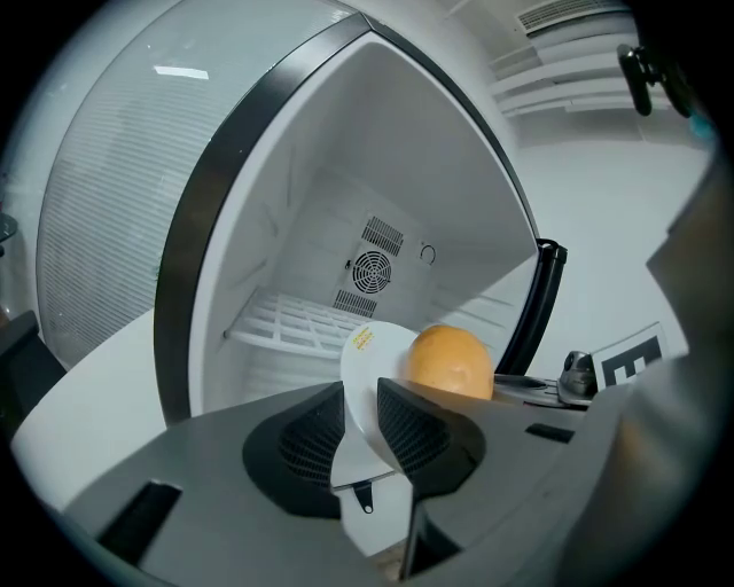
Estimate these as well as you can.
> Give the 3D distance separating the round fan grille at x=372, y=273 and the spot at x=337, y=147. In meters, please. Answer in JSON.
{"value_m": 0.209}
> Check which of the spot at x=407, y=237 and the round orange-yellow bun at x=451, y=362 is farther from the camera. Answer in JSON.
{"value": "spot at x=407, y=237"}
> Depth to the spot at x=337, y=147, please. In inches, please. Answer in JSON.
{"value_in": 7.6}
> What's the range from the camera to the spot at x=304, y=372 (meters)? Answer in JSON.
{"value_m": 0.311}
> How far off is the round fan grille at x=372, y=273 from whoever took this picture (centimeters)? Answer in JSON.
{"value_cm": 31.4}
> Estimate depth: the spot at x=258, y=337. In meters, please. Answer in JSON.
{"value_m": 0.110}
